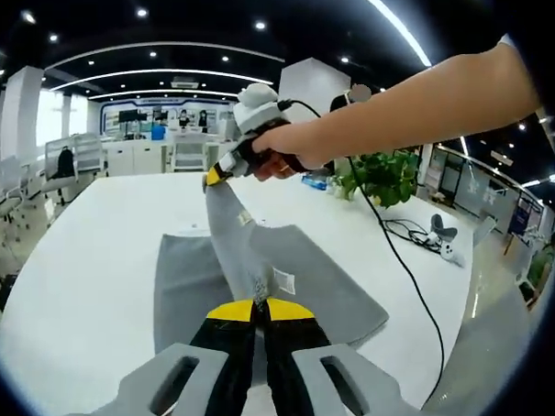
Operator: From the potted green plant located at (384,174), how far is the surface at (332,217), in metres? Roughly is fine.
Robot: 0.29
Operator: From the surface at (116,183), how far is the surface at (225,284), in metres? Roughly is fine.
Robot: 0.77
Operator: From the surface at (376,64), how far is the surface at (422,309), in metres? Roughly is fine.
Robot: 3.78
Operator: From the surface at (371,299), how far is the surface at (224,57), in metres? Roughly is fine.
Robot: 4.74
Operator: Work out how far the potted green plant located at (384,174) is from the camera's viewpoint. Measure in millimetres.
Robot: 703
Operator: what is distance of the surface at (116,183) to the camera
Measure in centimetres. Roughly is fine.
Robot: 66
